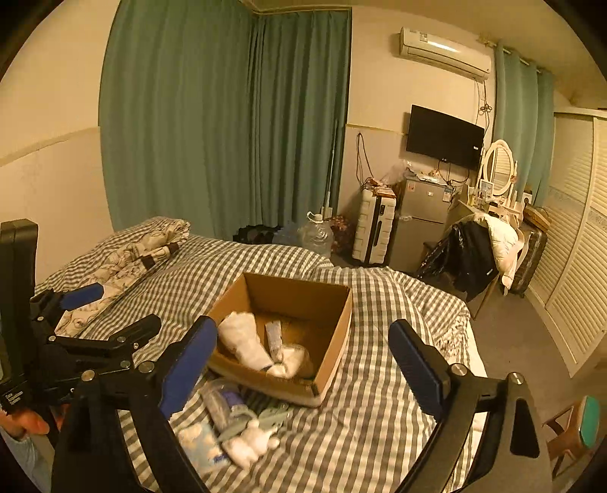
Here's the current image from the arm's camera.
Which is closer to where the photo was taken from, the small fridge at column 421, row 220 or the patterned pillow at column 144, row 243? Reply in plain English. -> The patterned pillow is closer to the camera.
Which is closer to where the photo was taken from, pixel column 315, row 129 or the white tube at column 273, row 334? Reply in plain English. -> The white tube at column 273, row 334 is closer to the camera.
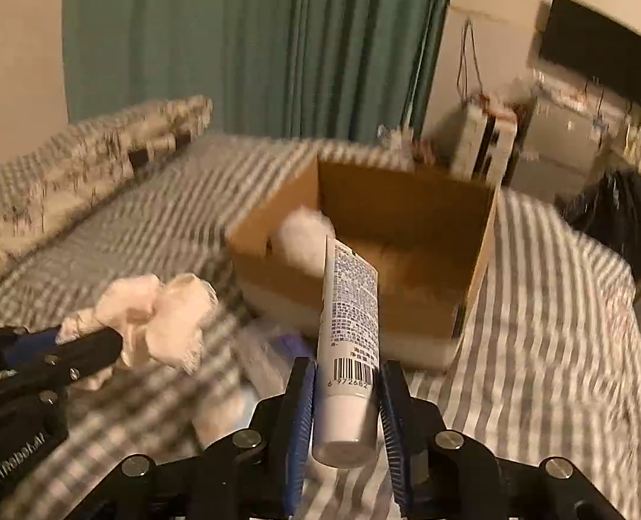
Which is closer to where the photo was taken from, pixel column 555, row 62 or pixel column 397, row 294? Reply in plain English. -> Pixel column 397, row 294 is closer to the camera.
Which is closer to where the photo was taken from, pixel column 506, row 319 or pixel column 452, row 233? Reply in plain English. -> Pixel column 506, row 319 is closer to the camera.
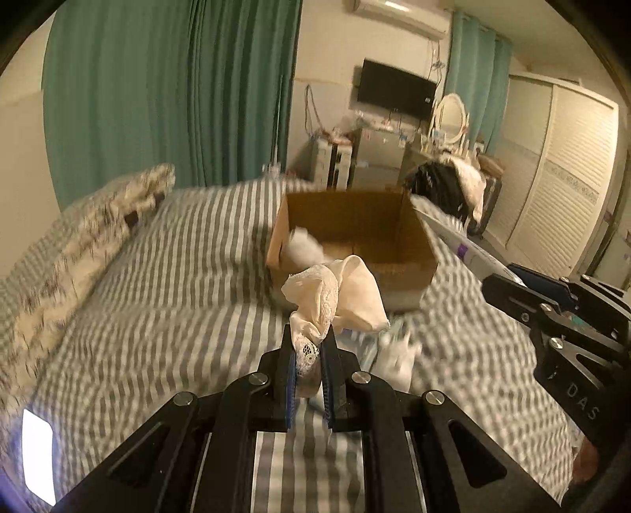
Which is closer to where the photo was taken from, the open cardboard box at column 394, row 268 or the bed at column 178, row 296? Reply in plain English. -> The open cardboard box is closer to the camera.
Which is closer to where the photo was taken from, pixel column 420, row 143 or pixel column 392, row 226? Reply in plain English. -> Pixel column 392, row 226 is closer to the camera.
